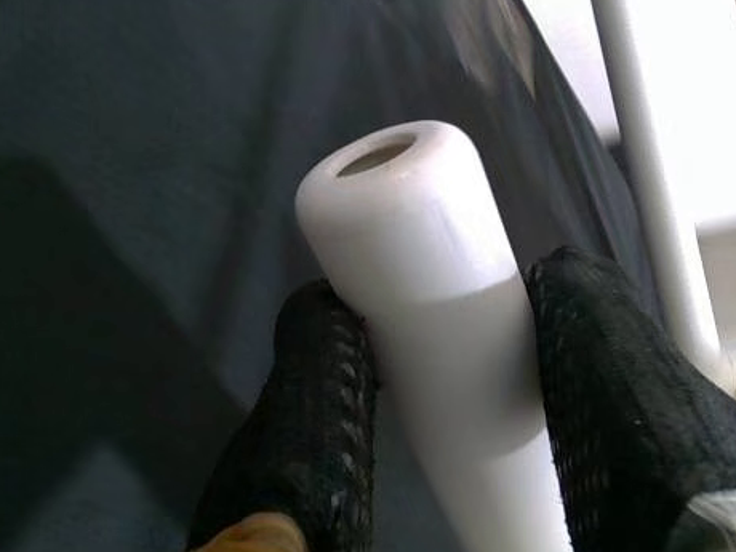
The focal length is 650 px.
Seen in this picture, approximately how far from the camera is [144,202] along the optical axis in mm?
136

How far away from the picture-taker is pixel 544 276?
0.287 ft

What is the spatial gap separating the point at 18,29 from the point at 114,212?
37 millimetres

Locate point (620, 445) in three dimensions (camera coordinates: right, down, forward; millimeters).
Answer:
(24, 16, 61)

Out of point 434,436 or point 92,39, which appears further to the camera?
point 92,39

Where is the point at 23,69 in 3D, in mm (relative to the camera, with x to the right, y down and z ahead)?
(-63, -38, 121)

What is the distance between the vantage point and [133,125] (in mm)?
139

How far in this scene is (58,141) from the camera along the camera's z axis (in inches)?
4.86

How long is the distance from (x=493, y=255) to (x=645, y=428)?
0.030 m

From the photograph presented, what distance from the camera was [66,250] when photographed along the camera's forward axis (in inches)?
4.67

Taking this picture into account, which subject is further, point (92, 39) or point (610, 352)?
point (92, 39)

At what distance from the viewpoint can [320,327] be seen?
8.3 centimetres

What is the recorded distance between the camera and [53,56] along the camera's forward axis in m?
0.127

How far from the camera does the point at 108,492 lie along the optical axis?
11.0 centimetres

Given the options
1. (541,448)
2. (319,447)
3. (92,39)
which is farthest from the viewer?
(92,39)

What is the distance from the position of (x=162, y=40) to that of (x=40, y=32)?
32mm

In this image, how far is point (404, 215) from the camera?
0.075 m

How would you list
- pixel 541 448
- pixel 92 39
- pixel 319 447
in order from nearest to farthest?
pixel 319 447 < pixel 541 448 < pixel 92 39

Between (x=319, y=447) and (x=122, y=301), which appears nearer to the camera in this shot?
(x=319, y=447)

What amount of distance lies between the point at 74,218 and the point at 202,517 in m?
0.078

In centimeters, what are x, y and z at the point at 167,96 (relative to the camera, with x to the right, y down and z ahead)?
(-4.6, -4.1, 15.0)

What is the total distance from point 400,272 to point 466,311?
0.034 ft
